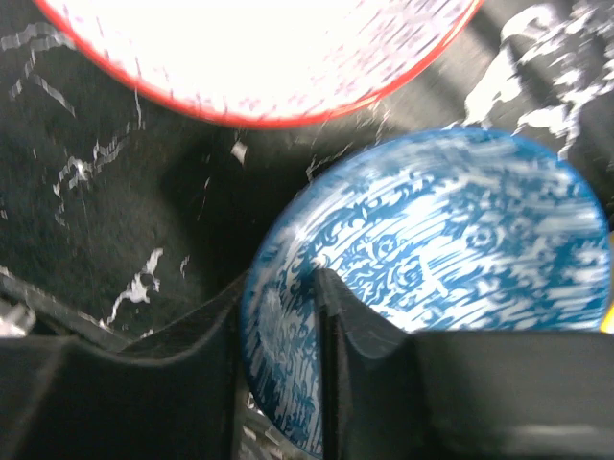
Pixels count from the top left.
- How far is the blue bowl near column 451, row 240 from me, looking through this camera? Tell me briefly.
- It's roughly 5.8in from the lens.
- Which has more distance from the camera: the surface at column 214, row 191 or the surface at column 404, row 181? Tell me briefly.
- That would be the surface at column 214, row 191.
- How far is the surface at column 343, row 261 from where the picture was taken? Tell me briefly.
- That's 5.7in.
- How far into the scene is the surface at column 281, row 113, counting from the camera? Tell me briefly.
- It's roughly 3.6in from the lens.
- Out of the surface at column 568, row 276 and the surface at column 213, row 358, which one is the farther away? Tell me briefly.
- The surface at column 568, row 276 is further.
